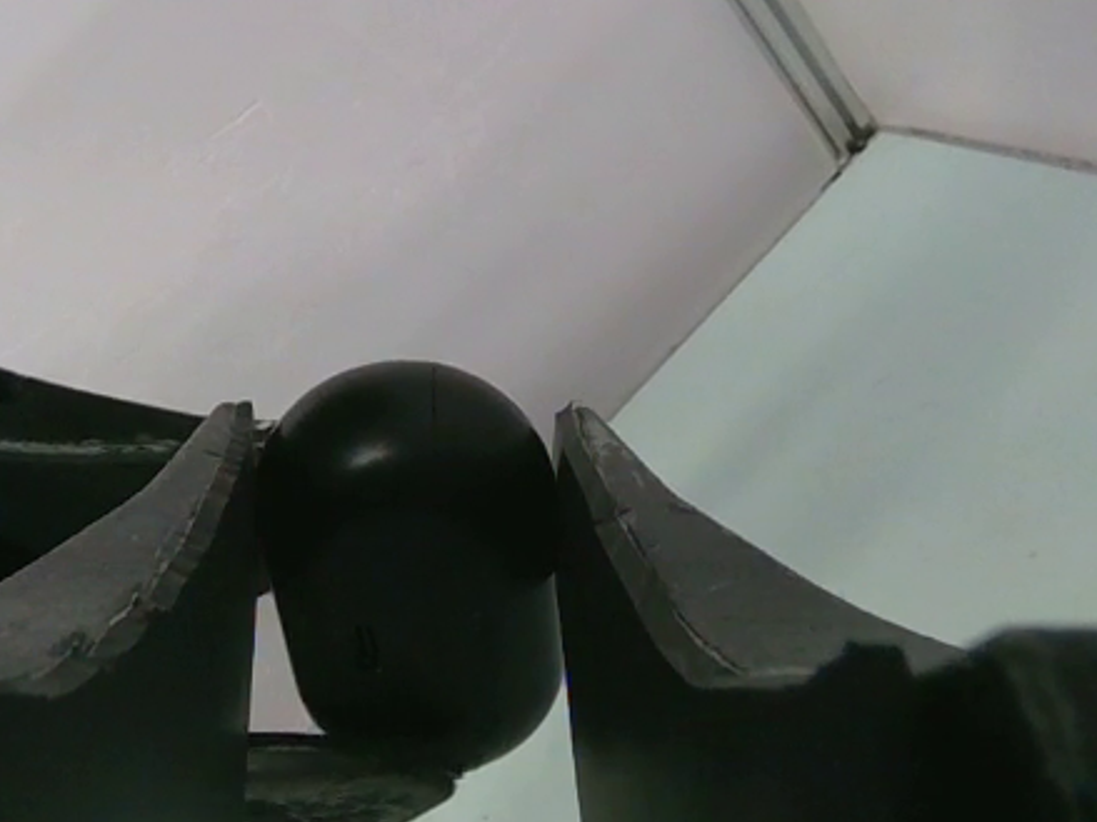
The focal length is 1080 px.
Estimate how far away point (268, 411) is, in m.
0.763
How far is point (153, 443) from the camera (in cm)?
18.2
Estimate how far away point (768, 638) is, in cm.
7.2
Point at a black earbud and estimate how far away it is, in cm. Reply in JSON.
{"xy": [408, 495], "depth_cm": 13.1}
